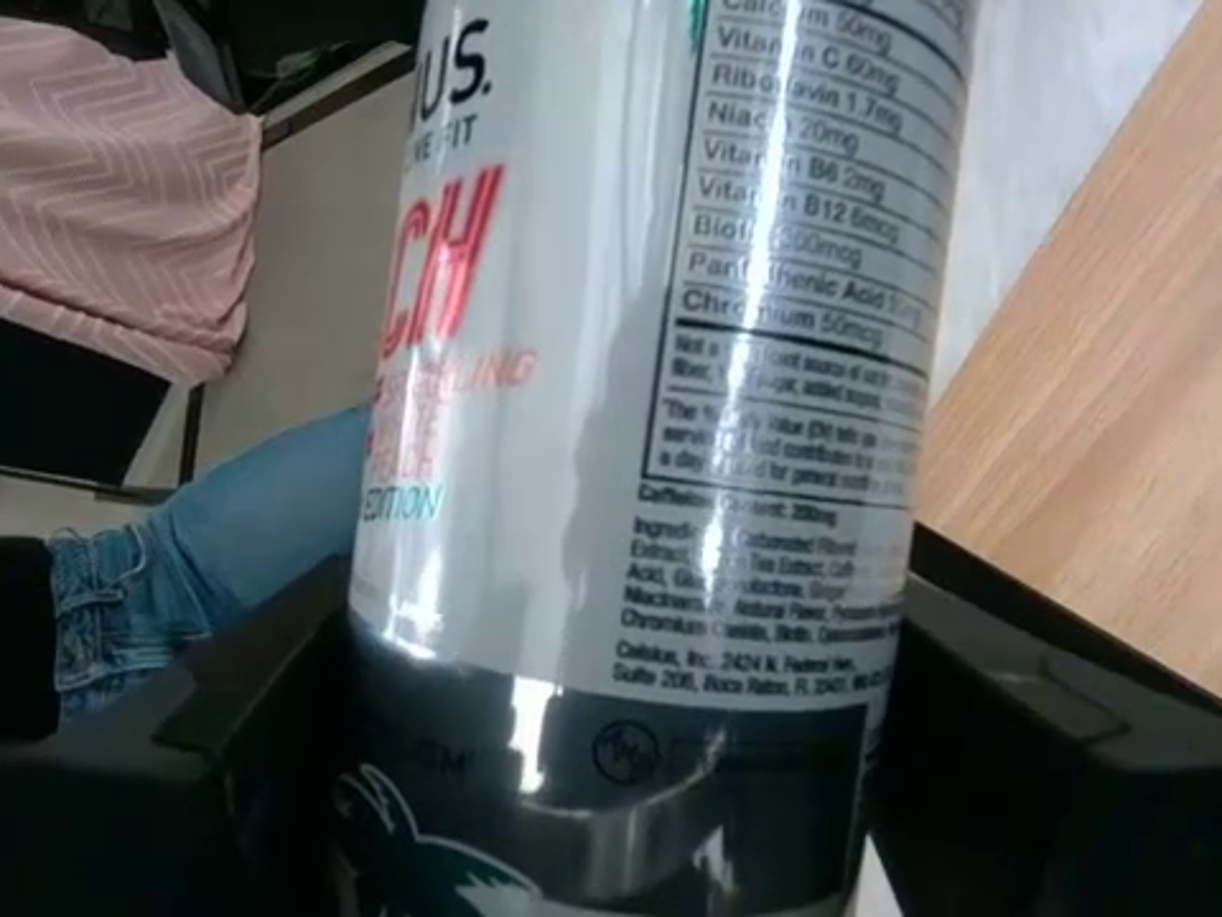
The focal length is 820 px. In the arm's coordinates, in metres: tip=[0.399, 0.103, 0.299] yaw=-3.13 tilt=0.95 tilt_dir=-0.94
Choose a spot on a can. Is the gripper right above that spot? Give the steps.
Can: pixel (681, 179)
Where the gripper would land: (593, 596)
Offset right in the image ≈ 0.035 m
Offset up in the image ≈ 0.027 m
Image right, in the arm's axes = (cos(yaw), sin(yaw)) = (cos(-3.13), sin(-3.13)) = (-1.000, -0.012)
Image up, in the arm's axes = (-sin(yaw), cos(yaw)) = (0.012, -1.000)
Move = offset right × image right + offset up × image up = 0.035 × (-1.000, -0.012) + 0.027 × (0.012, -1.000) = (-0.035, -0.027) m
Target = tip + move = (0.399, 0.103) + (-0.035, -0.027) = (0.364, 0.076) m
Distance to move = √((-0.035)² + (-0.027)²) = 0.044 m
Lined up (within 0.02 m)? 0.044 ≥ 0.02, so no
